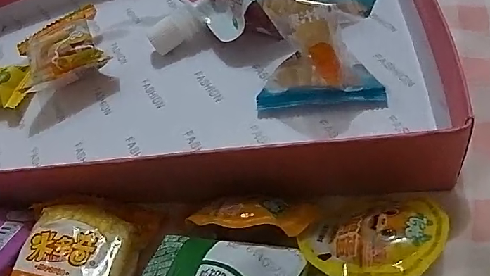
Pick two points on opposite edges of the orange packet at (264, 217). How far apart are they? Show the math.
Real size ≈ 3.8 cm
Edges: (193, 212), (317, 221)
Size in the image = √((317 - 193)² + (221 - 212)²) = 124 px
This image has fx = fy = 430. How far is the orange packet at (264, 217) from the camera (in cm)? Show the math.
Depth = focal length · real size / size in the image = 430 · 3.8 / 124 = 13.2 cm
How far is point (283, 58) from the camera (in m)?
0.179
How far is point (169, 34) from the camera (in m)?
0.196
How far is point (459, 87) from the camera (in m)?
0.110
